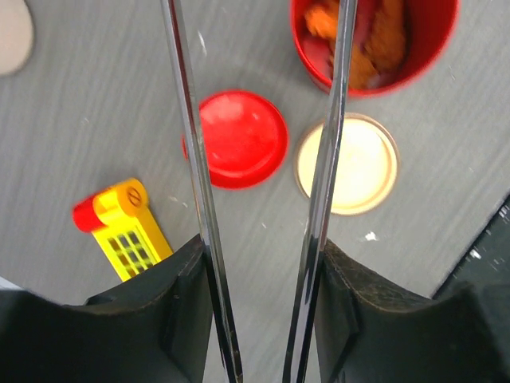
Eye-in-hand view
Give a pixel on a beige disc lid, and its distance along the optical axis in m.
<360, 167>, 0.380 m
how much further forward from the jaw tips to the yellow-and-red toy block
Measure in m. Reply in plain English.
In the pointing direction, the distance still to close between the jaws and the yellow-and-red toy block is 0.145 m.
